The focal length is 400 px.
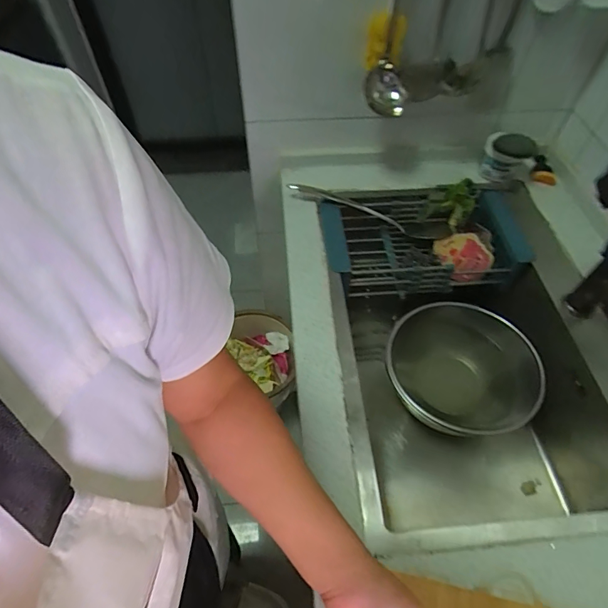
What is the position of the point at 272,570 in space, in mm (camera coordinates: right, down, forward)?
(-85, 732, 1105)

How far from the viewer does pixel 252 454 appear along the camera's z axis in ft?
1.190

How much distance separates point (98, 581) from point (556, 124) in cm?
103.6

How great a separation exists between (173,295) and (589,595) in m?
0.552

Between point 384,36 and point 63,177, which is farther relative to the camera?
point 384,36

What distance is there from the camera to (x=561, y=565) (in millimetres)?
461

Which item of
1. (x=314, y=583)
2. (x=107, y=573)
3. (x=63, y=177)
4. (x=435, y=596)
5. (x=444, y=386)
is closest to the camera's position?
(x=63, y=177)

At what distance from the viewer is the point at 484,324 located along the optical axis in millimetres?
752

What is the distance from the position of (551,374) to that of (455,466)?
0.226m

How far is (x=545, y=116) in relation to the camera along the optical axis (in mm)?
827

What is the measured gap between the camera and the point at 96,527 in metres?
0.194

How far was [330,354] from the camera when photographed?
0.615 m

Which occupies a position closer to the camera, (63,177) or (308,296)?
(63,177)

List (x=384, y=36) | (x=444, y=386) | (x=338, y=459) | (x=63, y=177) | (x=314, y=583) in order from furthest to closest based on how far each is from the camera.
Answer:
(x=444, y=386), (x=384, y=36), (x=338, y=459), (x=314, y=583), (x=63, y=177)

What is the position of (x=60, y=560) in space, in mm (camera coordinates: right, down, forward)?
(-106, 112, 175)

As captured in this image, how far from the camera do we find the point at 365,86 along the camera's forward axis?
2.273ft

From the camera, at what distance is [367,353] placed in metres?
0.931

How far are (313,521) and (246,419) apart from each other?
106mm

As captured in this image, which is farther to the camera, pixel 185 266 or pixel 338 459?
pixel 338 459

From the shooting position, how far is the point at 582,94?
32.85 inches

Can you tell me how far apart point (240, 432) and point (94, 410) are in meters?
0.180

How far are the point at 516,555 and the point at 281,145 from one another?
0.824m

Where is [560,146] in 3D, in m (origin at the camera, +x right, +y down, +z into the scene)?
(0.559, -0.344, 0.878)
